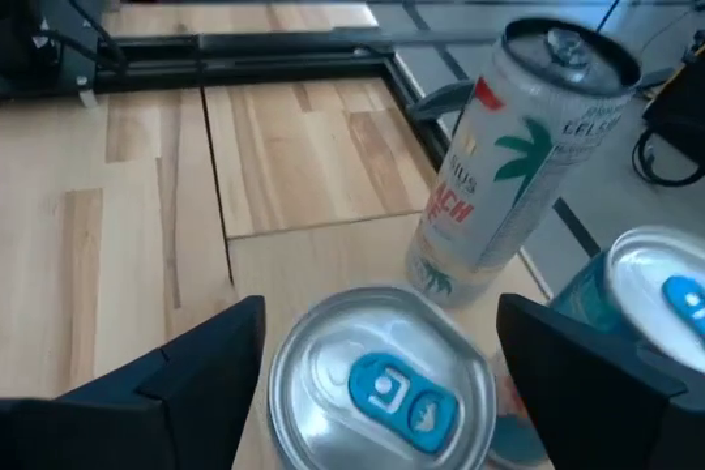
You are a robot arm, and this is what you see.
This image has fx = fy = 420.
[INFO] the soda can at x=560, y=77 L-R distance from jaws: Right 67 mm.
[INFO] Up or down in image to aim the jaws at the soda can at x=560, y=77: Up.
[INFO] fingertip approach offset of the soda can at x=560, y=77: 67 mm.
